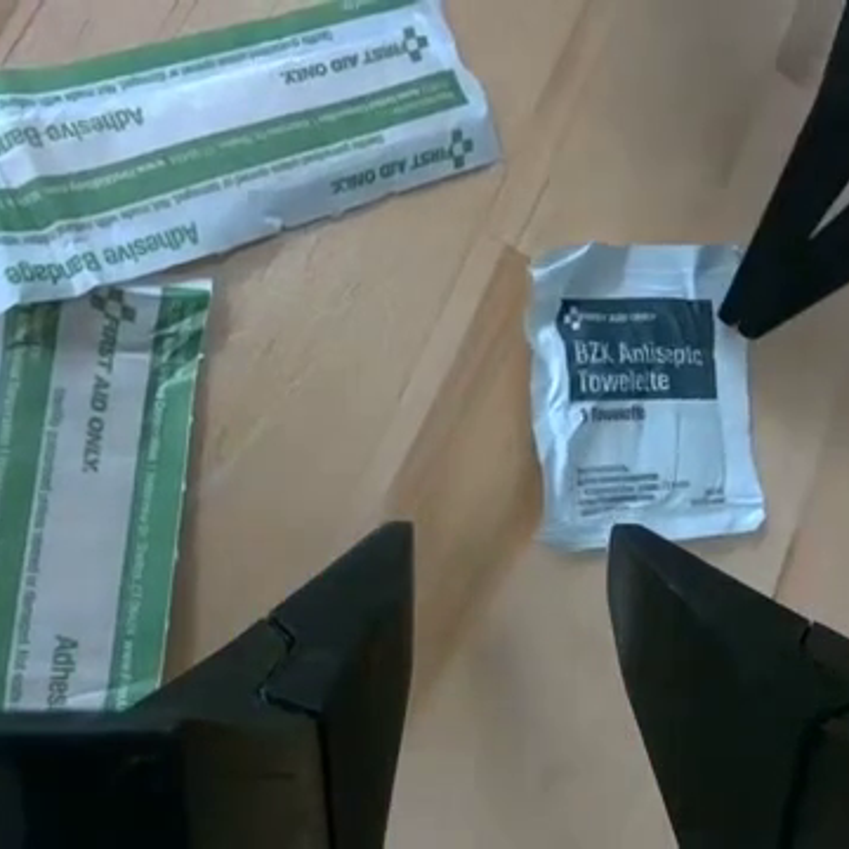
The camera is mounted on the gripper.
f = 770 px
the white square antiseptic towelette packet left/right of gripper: right
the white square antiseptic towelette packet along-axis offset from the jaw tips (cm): 4
